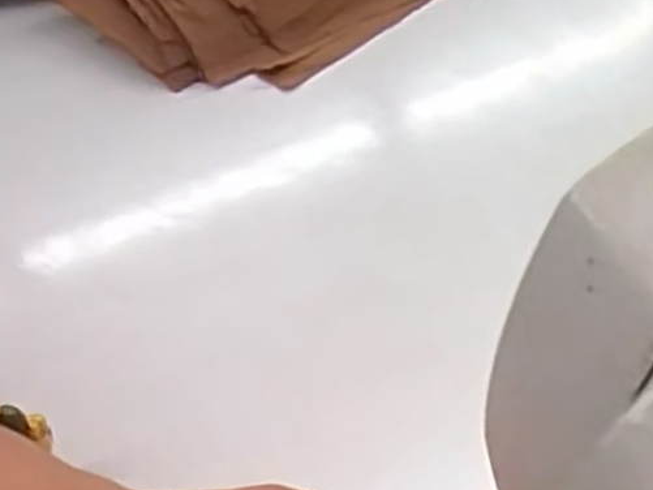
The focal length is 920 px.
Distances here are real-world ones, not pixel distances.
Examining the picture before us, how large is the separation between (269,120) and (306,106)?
0.023 meters

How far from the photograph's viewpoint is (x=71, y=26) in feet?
1.745

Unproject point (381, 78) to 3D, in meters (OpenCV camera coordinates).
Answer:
(0.033, -0.095, 0.534)

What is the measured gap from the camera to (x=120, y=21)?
0.516m

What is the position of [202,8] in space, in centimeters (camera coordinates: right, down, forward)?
(-6.3, -12.5, 50.5)

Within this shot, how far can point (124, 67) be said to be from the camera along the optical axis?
51.1 cm

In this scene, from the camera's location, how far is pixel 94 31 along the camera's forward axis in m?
0.527

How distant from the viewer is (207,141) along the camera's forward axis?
1.752ft

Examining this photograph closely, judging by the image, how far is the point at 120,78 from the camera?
0.508m

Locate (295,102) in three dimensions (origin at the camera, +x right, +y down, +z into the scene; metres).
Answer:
(-0.015, -0.078, 0.514)

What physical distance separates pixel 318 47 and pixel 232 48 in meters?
0.048

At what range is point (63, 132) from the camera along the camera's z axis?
526 mm

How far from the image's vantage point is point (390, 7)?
1.788ft

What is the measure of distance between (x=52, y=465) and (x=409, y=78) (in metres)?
0.328

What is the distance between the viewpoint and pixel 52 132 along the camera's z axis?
52.5 cm

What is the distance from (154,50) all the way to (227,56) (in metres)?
0.038
